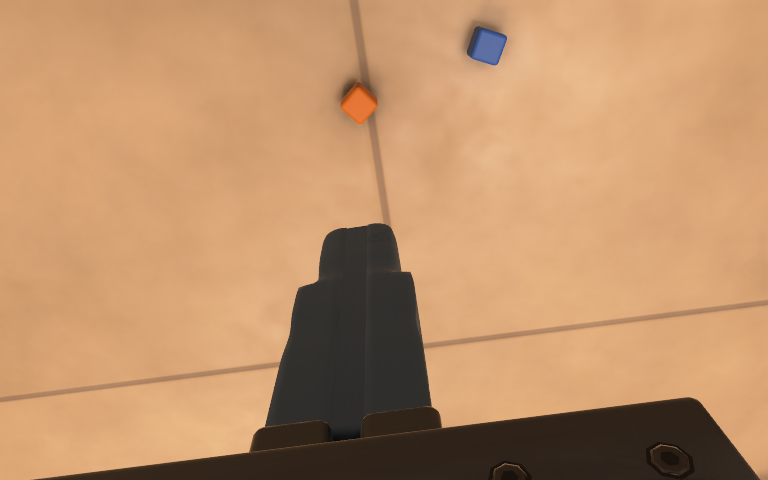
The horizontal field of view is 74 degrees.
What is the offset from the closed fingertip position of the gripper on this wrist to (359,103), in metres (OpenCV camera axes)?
(-0.013, -0.111, 0.228)

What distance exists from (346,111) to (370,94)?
0.076ft

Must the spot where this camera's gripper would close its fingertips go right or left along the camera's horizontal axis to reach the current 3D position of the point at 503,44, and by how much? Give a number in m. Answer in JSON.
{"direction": "right", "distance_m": 0.092}

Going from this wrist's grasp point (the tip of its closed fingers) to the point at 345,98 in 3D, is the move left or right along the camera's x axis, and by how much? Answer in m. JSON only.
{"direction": "left", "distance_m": 0.024}

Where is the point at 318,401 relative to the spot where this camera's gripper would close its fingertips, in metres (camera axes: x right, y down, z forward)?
(-0.005, 0.019, -0.068)

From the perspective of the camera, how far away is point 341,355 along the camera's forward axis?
97 mm

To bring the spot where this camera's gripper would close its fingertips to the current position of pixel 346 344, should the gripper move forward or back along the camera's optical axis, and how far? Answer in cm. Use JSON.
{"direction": "back", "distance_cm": 5.4}

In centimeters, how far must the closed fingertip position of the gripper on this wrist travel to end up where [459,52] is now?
28.6

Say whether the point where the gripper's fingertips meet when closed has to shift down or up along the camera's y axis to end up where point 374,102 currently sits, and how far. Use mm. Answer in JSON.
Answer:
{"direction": "up", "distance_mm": 112}

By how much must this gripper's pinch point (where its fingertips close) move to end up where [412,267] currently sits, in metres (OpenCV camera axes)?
(0.032, 0.018, 0.320)

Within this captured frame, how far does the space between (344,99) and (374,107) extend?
0.93 inches

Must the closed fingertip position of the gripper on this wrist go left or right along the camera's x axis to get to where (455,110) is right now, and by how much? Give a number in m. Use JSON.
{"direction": "right", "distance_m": 0.063}

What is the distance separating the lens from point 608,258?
1.558ft

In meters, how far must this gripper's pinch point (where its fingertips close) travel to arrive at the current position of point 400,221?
0.30

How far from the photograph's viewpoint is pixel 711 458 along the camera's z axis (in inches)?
2.19

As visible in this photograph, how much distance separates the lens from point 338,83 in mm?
395

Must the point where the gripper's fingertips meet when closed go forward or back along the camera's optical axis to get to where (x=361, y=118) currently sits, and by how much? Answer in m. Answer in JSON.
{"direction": "forward", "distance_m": 0.233}

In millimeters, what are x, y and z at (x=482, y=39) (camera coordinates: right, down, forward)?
(71, -144, 363)

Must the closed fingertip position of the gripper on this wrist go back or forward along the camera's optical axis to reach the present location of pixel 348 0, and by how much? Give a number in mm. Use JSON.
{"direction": "forward", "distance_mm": 215}

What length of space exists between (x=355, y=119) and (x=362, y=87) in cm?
2.4
